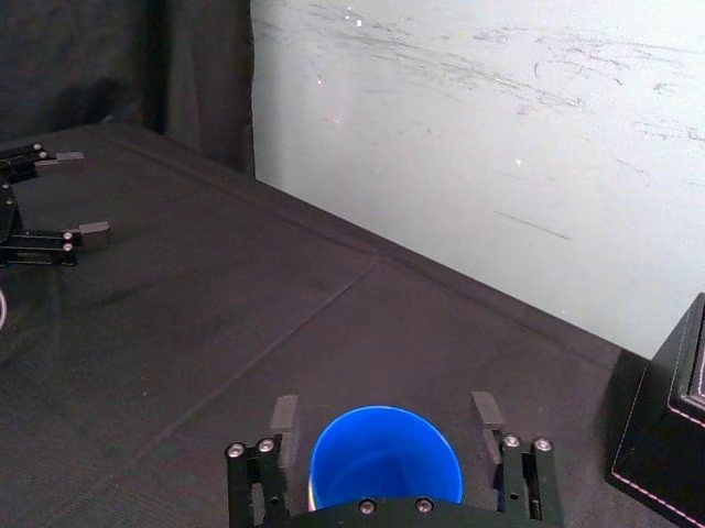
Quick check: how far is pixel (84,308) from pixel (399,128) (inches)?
21.5 inches.

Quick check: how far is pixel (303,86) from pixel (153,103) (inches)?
10.7 inches.

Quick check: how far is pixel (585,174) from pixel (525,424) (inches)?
15.8 inches.

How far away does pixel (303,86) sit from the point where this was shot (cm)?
82.7 centimetres.

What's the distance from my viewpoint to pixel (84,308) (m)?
0.386 metres.

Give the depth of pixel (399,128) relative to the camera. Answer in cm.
73.5 centimetres.

